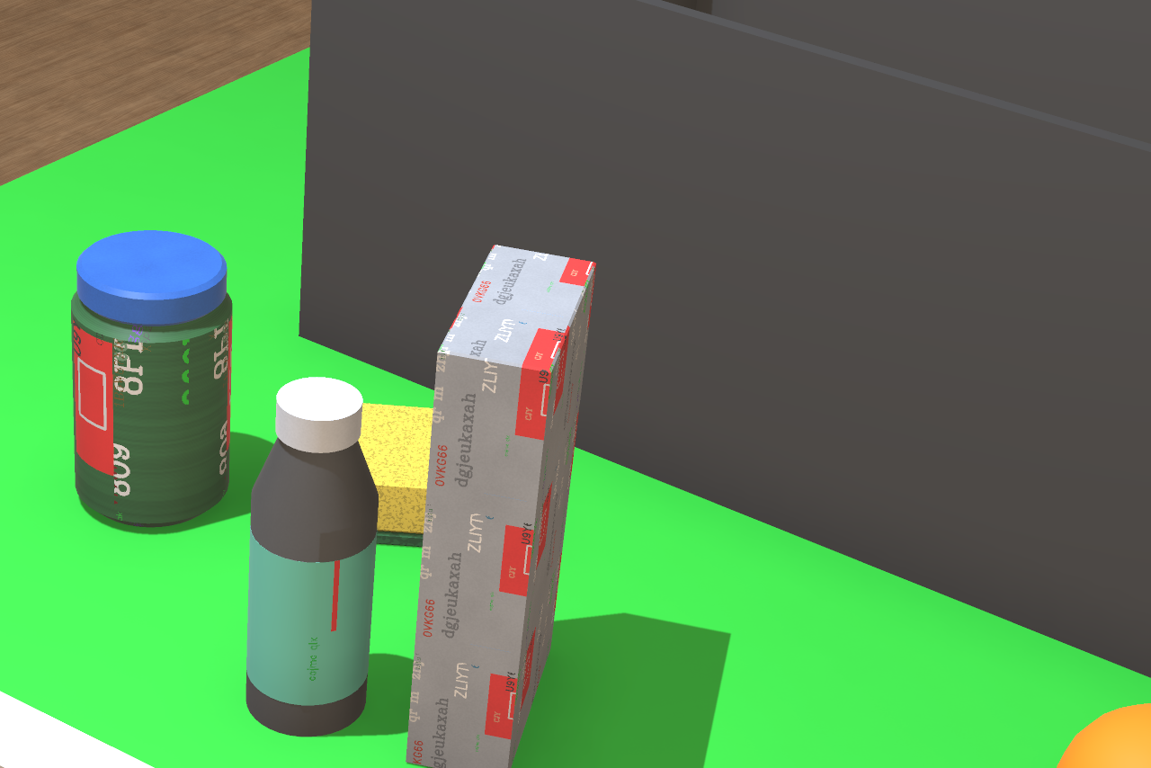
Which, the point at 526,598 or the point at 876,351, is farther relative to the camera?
the point at 876,351

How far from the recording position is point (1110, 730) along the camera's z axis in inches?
28.13

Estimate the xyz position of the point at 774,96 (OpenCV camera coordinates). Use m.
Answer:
(0.081, -0.117, 0.834)

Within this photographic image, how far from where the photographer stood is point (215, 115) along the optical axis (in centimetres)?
125.1

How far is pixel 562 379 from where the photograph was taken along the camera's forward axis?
699 mm

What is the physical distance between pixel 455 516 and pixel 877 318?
0.235 m

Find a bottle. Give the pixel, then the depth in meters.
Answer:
(311, 565), 0.725 meters

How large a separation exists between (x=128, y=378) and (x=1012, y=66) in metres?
0.598

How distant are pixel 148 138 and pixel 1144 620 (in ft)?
2.158

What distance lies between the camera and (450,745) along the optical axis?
2.455 ft

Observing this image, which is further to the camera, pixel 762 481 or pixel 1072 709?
pixel 762 481

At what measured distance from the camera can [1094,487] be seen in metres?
0.828

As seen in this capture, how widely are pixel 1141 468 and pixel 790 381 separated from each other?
0.153 metres

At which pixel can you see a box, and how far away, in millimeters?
(496, 505), 694 millimeters

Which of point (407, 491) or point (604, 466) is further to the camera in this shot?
point (604, 466)

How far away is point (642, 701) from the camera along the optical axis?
0.802 metres

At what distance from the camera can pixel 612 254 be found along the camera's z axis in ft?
2.974

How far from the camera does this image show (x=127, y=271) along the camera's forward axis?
2.711 feet

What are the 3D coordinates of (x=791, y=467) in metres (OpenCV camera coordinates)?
(0.095, 0.037, 0.901)
